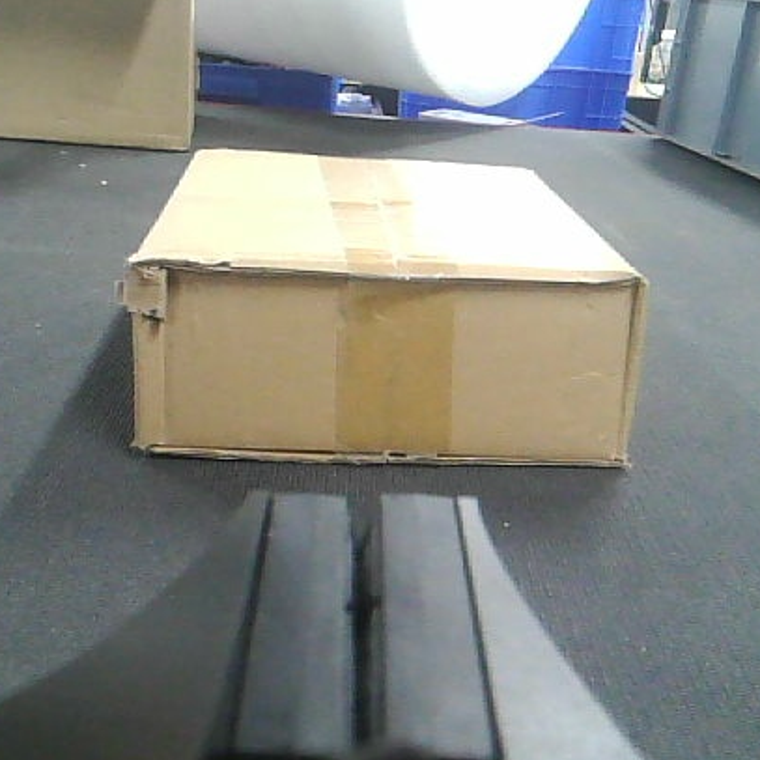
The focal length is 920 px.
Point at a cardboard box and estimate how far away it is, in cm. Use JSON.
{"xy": [385, 310], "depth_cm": 39.9}
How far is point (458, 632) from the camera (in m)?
0.086
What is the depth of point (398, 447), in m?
0.422
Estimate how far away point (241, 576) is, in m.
0.092
